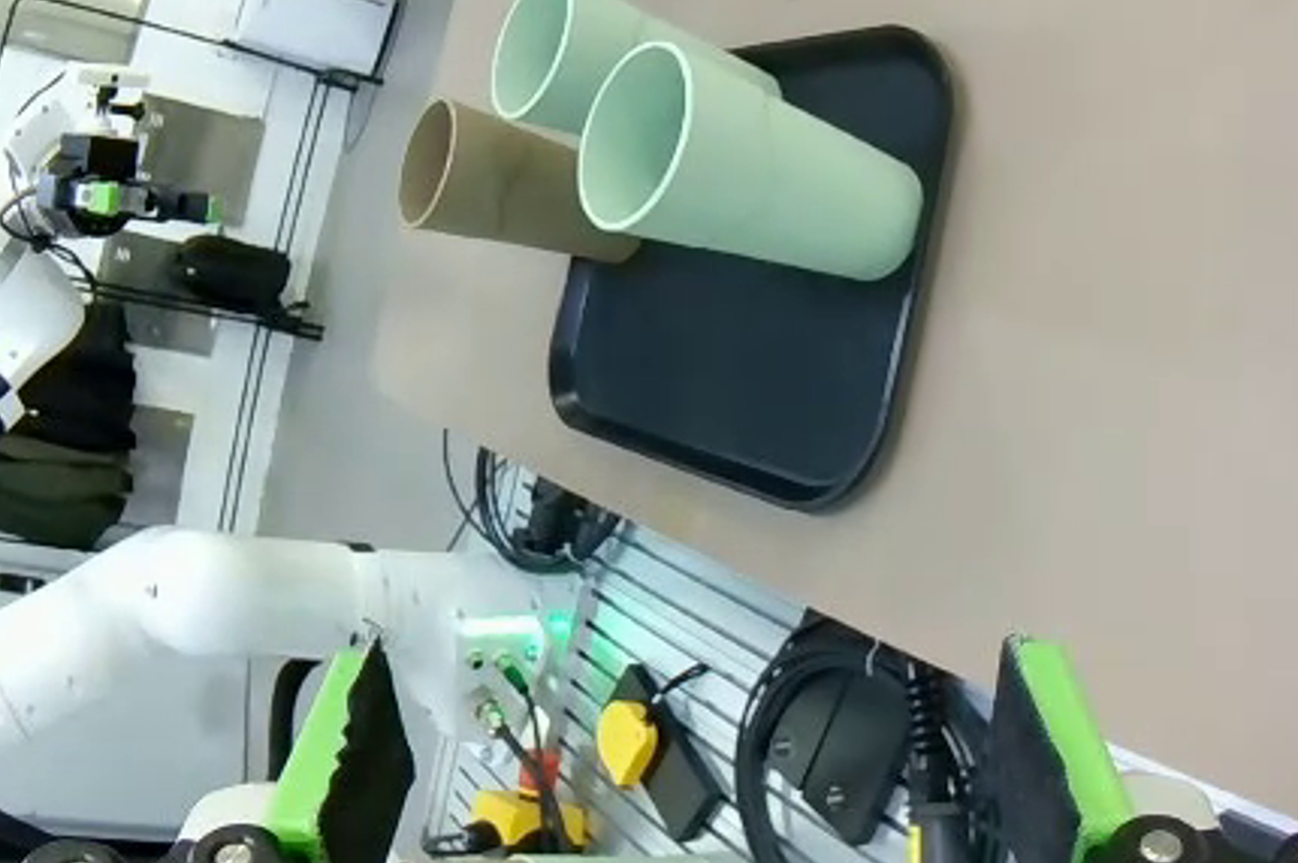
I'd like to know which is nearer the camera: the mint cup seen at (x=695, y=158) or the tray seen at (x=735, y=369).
mint cup
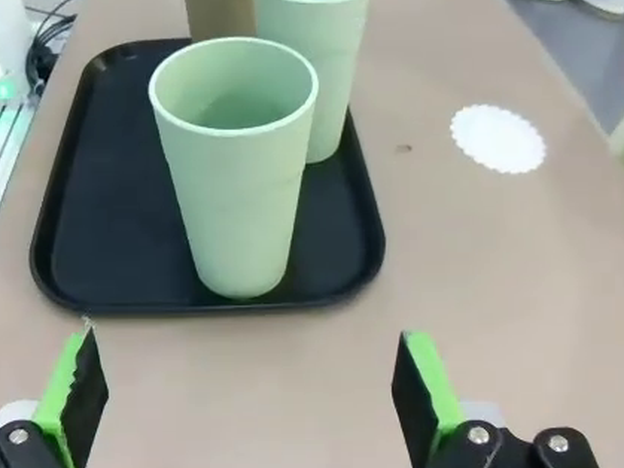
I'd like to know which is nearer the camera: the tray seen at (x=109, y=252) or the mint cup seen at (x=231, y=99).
mint cup
